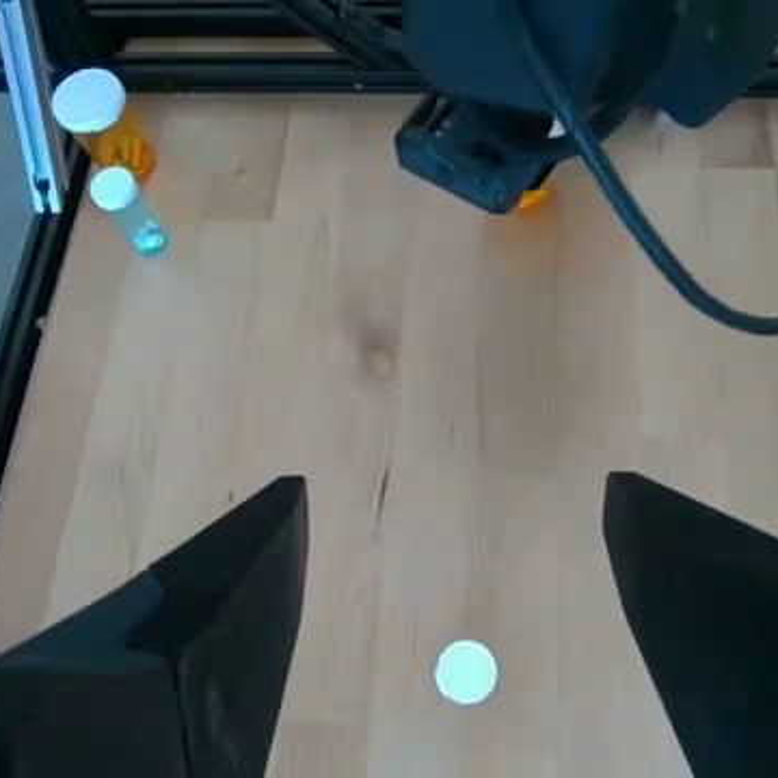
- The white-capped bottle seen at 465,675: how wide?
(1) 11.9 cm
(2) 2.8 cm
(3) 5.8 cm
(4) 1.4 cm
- (2) 2.8 cm
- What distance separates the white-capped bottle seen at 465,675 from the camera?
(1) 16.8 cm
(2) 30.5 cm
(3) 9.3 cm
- (2) 30.5 cm
